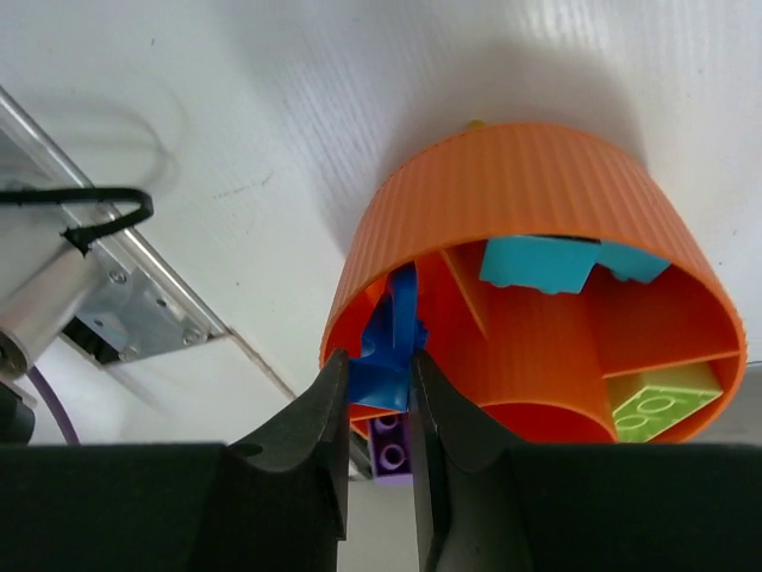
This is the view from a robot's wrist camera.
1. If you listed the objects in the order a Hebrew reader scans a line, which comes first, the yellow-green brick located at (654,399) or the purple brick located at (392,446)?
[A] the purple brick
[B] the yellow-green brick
[B]
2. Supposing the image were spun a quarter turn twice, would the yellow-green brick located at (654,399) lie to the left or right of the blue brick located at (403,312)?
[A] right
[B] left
[B]
